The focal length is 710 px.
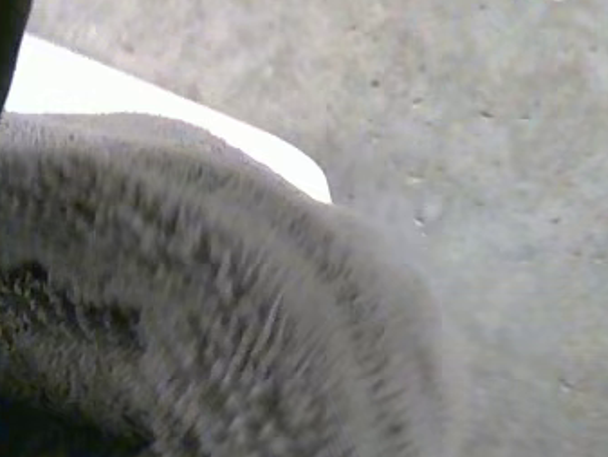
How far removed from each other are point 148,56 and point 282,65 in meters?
0.096

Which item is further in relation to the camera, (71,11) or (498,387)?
(498,387)

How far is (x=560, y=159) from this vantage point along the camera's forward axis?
560 mm

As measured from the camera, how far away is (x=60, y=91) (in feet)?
1.393

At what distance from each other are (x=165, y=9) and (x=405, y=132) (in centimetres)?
19.7

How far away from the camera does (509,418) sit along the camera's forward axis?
2.190ft

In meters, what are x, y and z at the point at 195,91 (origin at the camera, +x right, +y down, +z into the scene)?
(-0.079, -0.100, 0.523)

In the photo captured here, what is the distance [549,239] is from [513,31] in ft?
0.582

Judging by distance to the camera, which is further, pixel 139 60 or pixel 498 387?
pixel 498 387

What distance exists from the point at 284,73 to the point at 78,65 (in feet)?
0.469

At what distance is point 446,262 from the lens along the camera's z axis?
1.947 ft

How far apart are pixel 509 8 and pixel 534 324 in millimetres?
276

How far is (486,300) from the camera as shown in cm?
61.1

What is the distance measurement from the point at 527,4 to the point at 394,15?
0.319 feet

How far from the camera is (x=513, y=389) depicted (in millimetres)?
654

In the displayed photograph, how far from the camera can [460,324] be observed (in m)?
0.620

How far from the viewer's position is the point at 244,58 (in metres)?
0.515

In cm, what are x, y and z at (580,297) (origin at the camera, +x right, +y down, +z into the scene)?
(24.2, 6.0, 61.6)

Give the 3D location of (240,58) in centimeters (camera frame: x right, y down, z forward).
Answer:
(-4.5, -12.2, 51.5)

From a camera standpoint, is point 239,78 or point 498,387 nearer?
point 239,78

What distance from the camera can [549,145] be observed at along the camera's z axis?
55.5 cm
